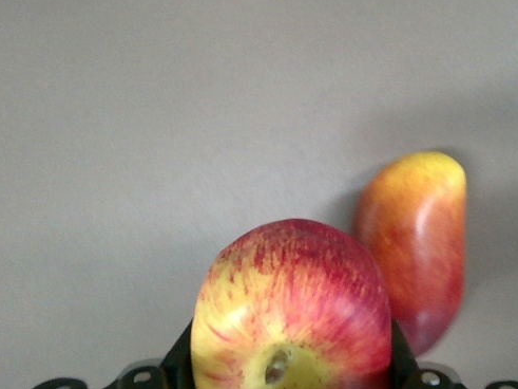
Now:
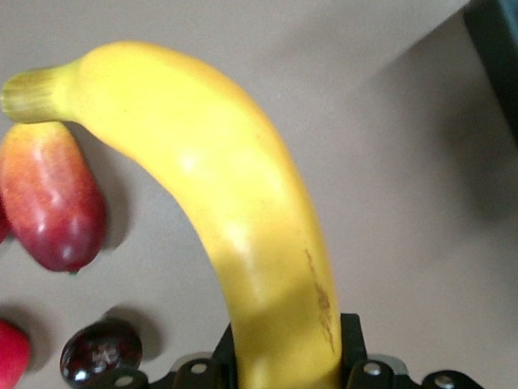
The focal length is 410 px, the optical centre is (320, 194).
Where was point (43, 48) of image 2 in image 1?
[457, 74]
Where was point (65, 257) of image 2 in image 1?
hidden
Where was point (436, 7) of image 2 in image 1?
out of view
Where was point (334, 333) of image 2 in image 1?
moved
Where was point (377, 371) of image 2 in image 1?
on the gripper
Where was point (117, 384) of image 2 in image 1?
on the gripper
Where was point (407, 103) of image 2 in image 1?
out of view
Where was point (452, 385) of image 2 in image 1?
on the gripper
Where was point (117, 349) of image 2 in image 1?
out of view
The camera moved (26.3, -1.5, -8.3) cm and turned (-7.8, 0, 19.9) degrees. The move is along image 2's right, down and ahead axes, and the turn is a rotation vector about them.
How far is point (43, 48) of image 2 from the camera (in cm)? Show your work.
Same point in image 1: (457, 74)
Lens distortion: small
Corrected for the turn = (457, 74) rotated by (7.8, 0, -19.9) degrees = (403, -31)
Disparity in x = 403 − 43 = 360 px
Pixels from centre = 403 − 320 = 83 px
Depth = (focal length × move right − pixels from centre × move ahead) ÷ disparity = (410 × 26.3 − 83 × (-8.3)) ÷ 360 = (10783 − (-688.9)) ÷ 360 = 11471.9 ÷ 360 = 31.9 cm
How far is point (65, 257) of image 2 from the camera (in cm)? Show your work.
Same point in image 1: hidden, so can't triangulate
Estimated depth ≈ 30.8 cm
